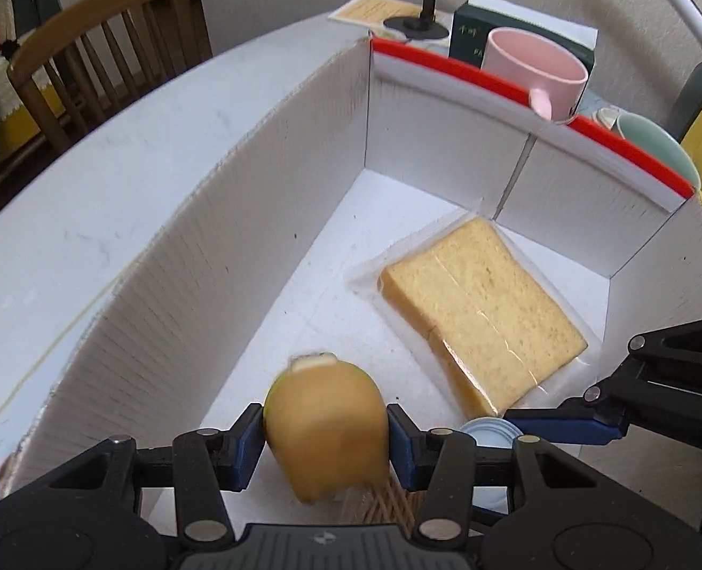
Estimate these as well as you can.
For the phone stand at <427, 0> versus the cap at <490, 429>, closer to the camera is the cap.
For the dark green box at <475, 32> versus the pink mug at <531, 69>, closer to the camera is the pink mug.
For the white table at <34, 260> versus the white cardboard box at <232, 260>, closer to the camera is the white cardboard box.
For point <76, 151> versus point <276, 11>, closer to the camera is point <76, 151>.
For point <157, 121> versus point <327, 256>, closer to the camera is point <327, 256>.
